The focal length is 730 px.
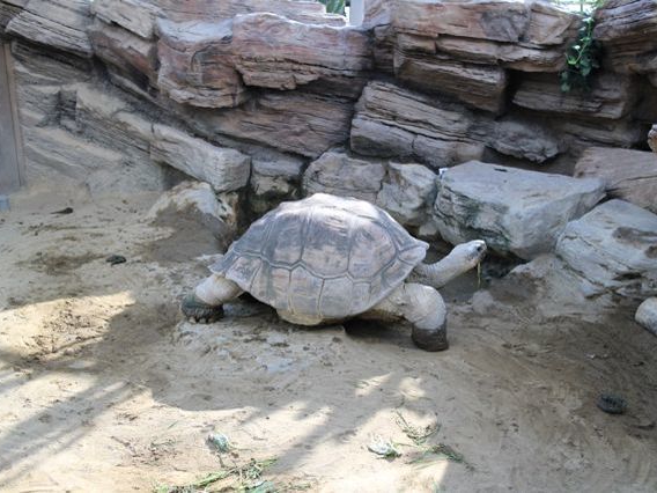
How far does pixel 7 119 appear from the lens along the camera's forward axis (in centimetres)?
829

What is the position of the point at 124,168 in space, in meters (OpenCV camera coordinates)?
(-2.23, -0.85, 8.04)

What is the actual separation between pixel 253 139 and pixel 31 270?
264cm

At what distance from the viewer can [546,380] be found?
14.5 ft

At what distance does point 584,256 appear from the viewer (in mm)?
5271

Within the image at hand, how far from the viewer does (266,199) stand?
24.8ft

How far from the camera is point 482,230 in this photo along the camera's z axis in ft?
19.4

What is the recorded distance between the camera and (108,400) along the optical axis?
4147 mm

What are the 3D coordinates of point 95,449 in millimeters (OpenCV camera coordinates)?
(-1163, 1014, 3681)

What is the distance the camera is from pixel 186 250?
6417mm

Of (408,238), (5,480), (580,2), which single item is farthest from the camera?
(580,2)

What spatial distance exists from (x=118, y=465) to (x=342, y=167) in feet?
13.7

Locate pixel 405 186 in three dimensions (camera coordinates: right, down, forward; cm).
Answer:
(70, -55, 669)

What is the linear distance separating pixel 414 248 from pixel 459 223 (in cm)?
117

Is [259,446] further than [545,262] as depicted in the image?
No

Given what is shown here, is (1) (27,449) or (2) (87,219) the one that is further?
(2) (87,219)

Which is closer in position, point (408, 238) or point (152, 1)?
point (408, 238)

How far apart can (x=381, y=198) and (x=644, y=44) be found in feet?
8.43

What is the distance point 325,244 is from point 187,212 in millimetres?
2617

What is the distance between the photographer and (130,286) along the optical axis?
5.78 metres

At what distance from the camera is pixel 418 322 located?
4836 millimetres

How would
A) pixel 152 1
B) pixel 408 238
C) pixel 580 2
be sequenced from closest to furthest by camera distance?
pixel 408 238, pixel 580 2, pixel 152 1

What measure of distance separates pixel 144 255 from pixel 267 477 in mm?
3308
